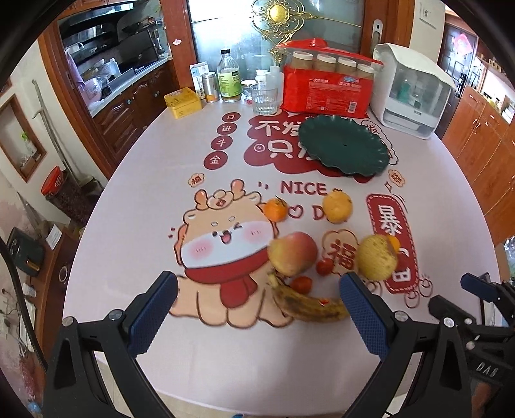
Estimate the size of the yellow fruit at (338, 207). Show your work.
Actual size ≈ 5.3 cm
Endpoints: (331, 191), (344, 221)
Size in pixels = √((344 - 331)² + (221 - 191)²) = 33 px
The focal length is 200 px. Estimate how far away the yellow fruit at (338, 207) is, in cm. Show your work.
Depth = focal length × actual size / size in pixels = 200 × 5.3 / 33 = 32.1 cm
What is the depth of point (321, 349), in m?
0.224
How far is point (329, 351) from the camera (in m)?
0.222
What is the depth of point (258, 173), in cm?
40.2
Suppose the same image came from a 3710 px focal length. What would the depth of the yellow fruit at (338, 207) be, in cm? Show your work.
Depth = focal length × actual size / size in pixels = 3710 × 5.3 / 33 = 595.8 cm
